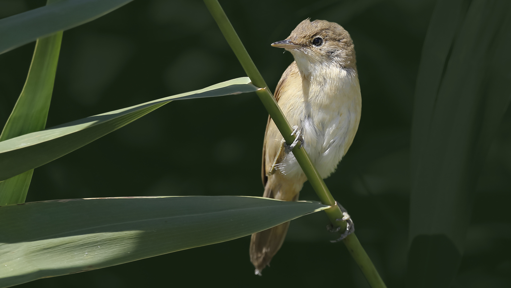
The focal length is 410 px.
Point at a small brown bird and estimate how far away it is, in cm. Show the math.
Location: (311, 115)
Edge pixels: (260, 273), (336, 23)
Span in pixels = sqrt((336 - 260)**2 + (273 - 23)**2) = 261 px
Physical span ~ 11.5 cm
Depth = focal length * physical span / span in pixels = 410 * 11.5 / 261 = 18.1 cm
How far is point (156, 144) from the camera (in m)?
0.251
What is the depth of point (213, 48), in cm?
24.1
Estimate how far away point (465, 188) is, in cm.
16.8
